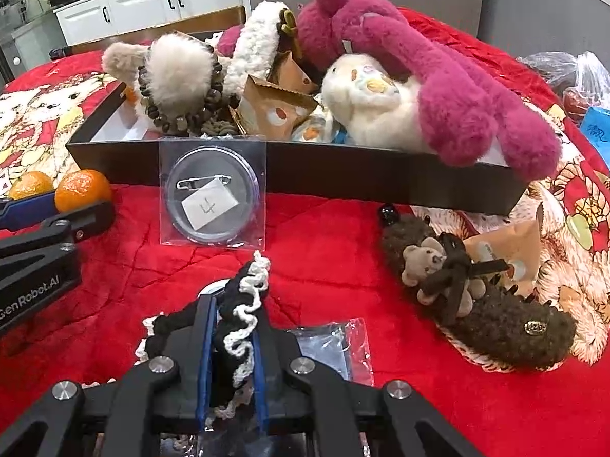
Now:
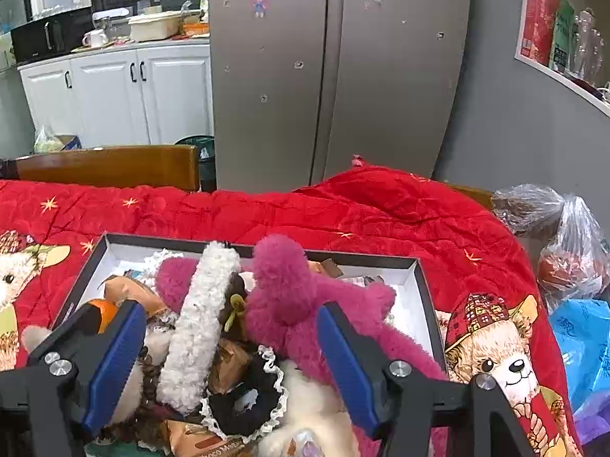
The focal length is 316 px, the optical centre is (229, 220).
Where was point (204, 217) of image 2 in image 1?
hidden
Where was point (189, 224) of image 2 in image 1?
hidden
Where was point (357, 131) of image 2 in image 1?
hidden
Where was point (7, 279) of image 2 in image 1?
[73, 96]
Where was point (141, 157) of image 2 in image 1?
[193, 23]
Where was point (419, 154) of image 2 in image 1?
hidden
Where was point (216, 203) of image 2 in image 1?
hidden
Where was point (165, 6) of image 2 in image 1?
out of view
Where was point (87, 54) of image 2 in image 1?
out of view
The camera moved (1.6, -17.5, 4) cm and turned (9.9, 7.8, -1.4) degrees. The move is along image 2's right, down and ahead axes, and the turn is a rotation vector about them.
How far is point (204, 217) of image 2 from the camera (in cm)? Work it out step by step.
Match in image 1: hidden, so can't triangulate
Estimated depth ≈ 37.3 cm
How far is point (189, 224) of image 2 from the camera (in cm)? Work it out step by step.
Match in image 1: hidden, so can't triangulate
Estimated depth ≈ 36.4 cm
